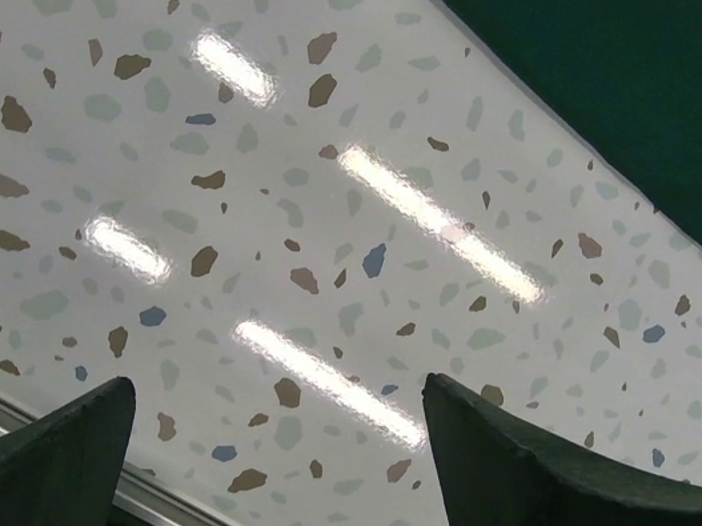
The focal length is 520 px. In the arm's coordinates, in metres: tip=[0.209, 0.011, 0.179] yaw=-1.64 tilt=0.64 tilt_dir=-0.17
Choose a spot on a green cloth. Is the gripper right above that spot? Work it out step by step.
Green cloth: at (621, 52)
Spot straight below the gripper: (268, 280)
Gap right in the picture ~ 0.207 m
Gap up in the picture ~ 0.136 m
Picture right, in the arm's axes = (cos(yaw), sin(yaw)) = (cos(-1.64), sin(-1.64)) = (-0.069, -0.998)
Picture up, in the arm's axes = (-sin(yaw), cos(yaw)) = (0.998, -0.069)
Move = gap right * picture right + gap up * picture up = 0.207 * (-0.069, -0.998) + 0.136 * (0.998, -0.069) = (0.121, -0.216) m
Goal = tip + move = (0.209, 0.011) + (0.121, -0.216) = (0.330, -0.205) m
Length of the move = sqrt(0.121**2 + (-0.216)**2) = 0.248 m
Lined up (within 0.02 m)? 0.248 >= 0.02, so no
